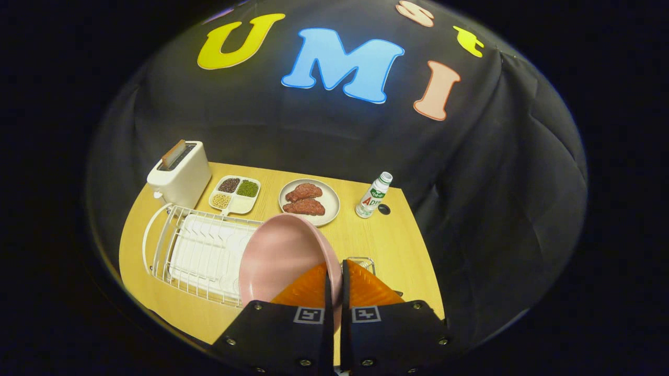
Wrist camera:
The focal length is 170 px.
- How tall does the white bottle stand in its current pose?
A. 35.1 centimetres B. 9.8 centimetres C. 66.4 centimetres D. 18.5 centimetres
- D
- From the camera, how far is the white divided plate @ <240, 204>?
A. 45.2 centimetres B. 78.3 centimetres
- A
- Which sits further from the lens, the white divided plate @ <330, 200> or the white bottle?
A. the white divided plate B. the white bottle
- A
